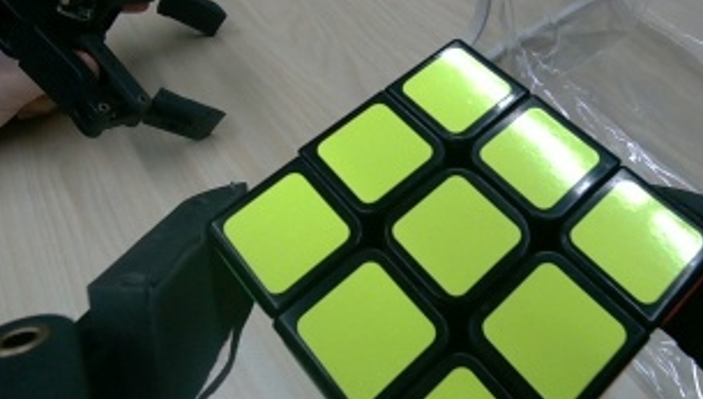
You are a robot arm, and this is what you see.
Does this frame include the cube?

Yes.

